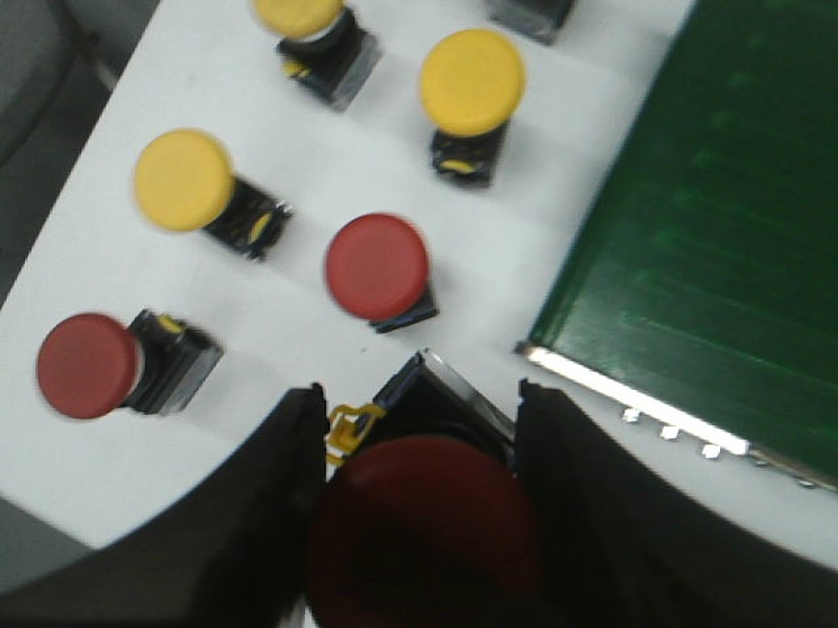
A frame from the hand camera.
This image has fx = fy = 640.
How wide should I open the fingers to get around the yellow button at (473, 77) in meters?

0.037

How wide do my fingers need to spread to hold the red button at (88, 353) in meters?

0.037

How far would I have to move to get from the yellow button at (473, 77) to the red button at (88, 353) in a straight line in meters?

0.171

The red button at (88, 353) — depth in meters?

0.236

